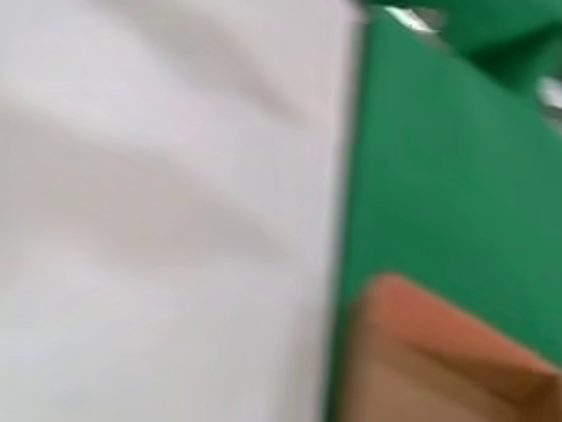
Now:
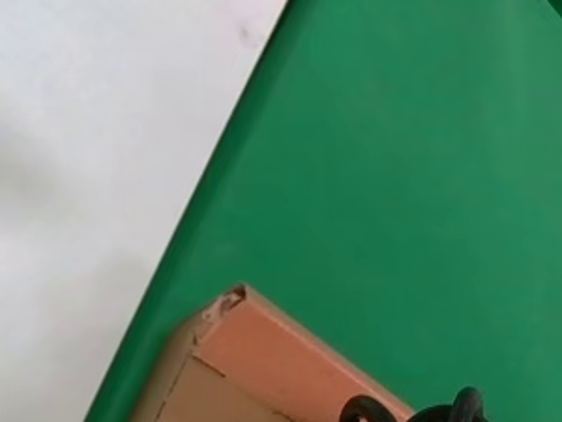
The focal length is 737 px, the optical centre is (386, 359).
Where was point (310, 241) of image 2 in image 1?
[402, 257]
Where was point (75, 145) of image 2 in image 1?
[282, 224]
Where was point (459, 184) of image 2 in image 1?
[476, 214]
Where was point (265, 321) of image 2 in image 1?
[404, 286]
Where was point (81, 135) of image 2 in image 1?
[282, 219]
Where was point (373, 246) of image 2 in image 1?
[437, 257]
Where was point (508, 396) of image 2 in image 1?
[542, 336]
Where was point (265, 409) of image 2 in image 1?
[407, 346]
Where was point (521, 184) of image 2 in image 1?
[516, 208]
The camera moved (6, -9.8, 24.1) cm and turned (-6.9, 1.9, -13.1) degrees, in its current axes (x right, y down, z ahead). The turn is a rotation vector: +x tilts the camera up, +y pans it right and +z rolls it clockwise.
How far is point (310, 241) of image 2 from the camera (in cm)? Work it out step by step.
Match in image 1: (402, 257)
Lens distortion: small
Corrected for the turn = (402, 257) rotated by (6.9, -1.9, 13.1) degrees = (411, 169)
Shift in x = 411 - 310 = 101 px
Pixels from centre = 411 - 386 = 25 px
Depth = (focal length · move right - pixels from centre · move ahead) / shift = (737 · 6 - 25 · 24.1) / 101 = (4422 - 602.5) / 101 = 3819.5 / 101 = 37.8 cm
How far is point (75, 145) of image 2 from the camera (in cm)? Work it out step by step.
Match in image 1: (282, 224)
Lens distortion: small
Corrected for the turn = (282, 224) rotated by (6.9, -1.9, 13.1) degrees = (298, 106)
Shift in x = 298 - 75 = 223 px
Pixels from centre = 298 - 386 = -88 px
Depth = (focal length · move right - pixels from centre · move ahead) / shift = (737 · 6 - (-88) · 24.1) / 223 = (4422 - (-2120.8)) / 223 = 6542.8 / 223 = 29.3 cm
